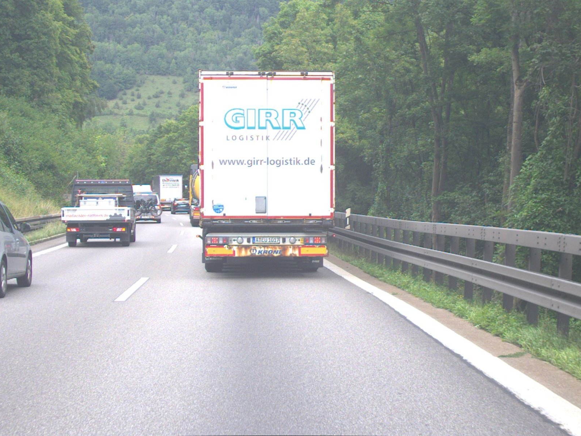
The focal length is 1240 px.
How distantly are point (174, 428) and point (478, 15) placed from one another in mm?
32447

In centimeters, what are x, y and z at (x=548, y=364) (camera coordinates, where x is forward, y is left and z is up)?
(1125, -232, -131)

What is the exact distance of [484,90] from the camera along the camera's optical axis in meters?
44.2

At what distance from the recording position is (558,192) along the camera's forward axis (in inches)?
1114

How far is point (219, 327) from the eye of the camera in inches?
565

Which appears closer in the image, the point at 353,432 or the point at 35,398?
the point at 353,432

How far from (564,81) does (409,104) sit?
962 inches

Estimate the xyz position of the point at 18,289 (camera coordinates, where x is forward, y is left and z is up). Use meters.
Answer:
(20.38, 4.46, -1.16)

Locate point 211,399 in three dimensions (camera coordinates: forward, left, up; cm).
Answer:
(922, 58, -134)

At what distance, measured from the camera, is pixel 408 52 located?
54.3m

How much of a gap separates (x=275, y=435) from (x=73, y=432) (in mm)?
1283

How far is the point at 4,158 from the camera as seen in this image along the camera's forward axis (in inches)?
2430

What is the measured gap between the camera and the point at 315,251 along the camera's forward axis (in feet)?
75.3

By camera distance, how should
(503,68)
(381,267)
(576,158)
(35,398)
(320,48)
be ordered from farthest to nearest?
(320,48) > (503,68) > (576,158) > (381,267) > (35,398)

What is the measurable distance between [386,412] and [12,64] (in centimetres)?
7422

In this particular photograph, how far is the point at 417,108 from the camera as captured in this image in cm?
5283

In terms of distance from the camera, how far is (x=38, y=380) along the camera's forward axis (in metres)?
10.2

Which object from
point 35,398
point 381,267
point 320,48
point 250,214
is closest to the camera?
point 35,398

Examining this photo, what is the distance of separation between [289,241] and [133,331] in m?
9.42

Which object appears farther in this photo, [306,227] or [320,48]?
[320,48]

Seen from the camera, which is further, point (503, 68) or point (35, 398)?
point (503, 68)

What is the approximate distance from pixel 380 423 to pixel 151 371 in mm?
3042

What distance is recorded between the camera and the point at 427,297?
1919 centimetres
